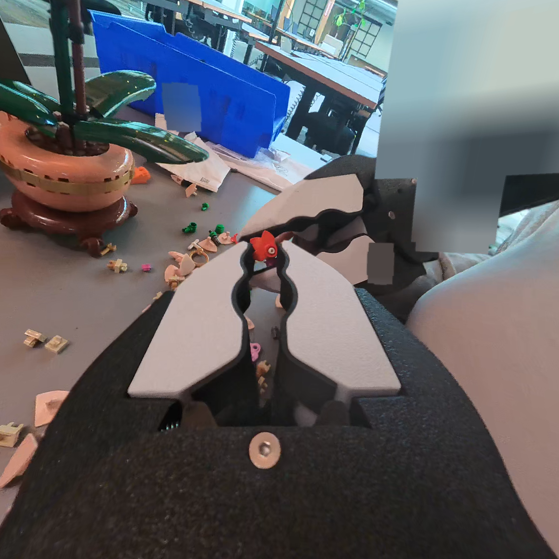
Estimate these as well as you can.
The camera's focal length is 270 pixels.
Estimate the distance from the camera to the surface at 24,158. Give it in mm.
Around 151 millimetres.
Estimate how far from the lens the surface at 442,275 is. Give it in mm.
About 257 millimetres from the camera.
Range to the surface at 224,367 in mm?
Approximately 69 millimetres.
